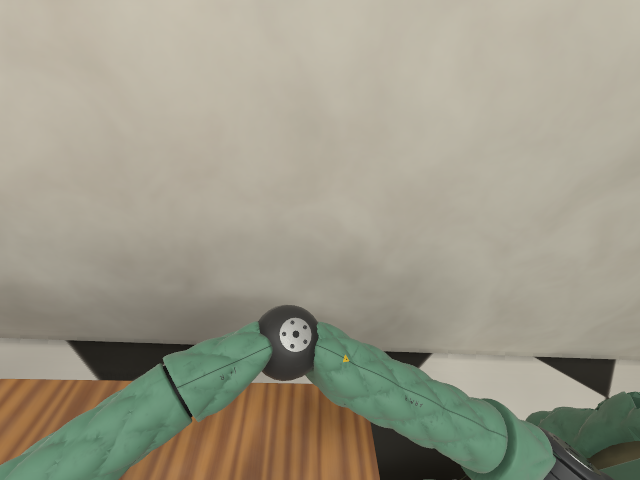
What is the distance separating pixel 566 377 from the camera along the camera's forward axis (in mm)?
1921

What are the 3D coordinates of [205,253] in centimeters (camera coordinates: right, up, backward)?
(-50.8, -6.0, -119.6)

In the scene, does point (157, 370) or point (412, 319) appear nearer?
point (157, 370)

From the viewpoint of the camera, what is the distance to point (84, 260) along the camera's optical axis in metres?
1.19

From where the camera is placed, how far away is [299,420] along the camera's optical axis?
2.456 feet

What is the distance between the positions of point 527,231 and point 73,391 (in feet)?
5.65

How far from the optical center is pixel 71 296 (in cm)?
132.8

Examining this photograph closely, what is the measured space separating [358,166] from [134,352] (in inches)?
64.73

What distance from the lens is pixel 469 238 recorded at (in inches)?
48.09

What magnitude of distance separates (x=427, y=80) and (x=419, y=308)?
1.17 m

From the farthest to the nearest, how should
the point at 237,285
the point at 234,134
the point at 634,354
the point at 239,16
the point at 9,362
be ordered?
the point at 634,354 → the point at 9,362 → the point at 237,285 → the point at 234,134 → the point at 239,16

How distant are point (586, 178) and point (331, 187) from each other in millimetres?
999

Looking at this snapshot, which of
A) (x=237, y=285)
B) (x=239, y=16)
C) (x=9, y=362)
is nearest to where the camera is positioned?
(x=239, y=16)

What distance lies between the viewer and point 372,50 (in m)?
0.75

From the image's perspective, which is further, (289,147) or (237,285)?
(237,285)

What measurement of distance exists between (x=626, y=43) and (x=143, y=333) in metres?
2.34

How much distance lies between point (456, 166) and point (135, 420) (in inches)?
43.15

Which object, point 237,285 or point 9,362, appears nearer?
point 237,285

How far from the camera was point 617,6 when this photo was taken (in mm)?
718

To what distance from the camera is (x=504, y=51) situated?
0.77 m

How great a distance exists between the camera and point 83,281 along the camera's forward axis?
1267 millimetres

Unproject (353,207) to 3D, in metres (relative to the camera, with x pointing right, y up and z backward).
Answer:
(0.134, 0.130, -1.082)

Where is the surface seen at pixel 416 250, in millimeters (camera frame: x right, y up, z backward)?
(448, -49, -1252)
